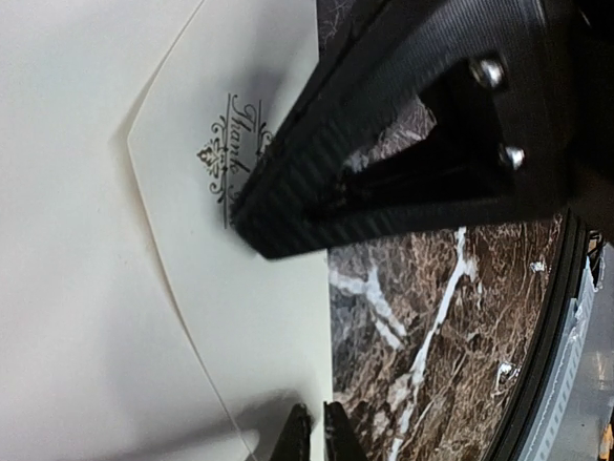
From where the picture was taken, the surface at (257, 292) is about 9cm away.
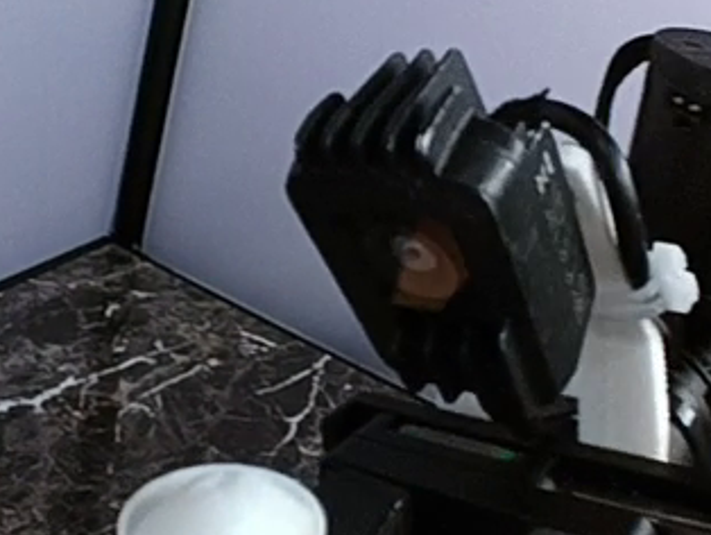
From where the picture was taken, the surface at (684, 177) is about 17cm away.
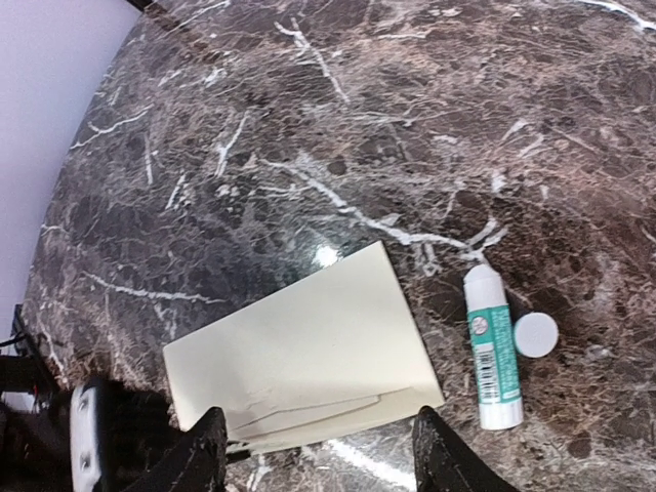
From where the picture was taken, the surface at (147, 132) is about 40cm away.
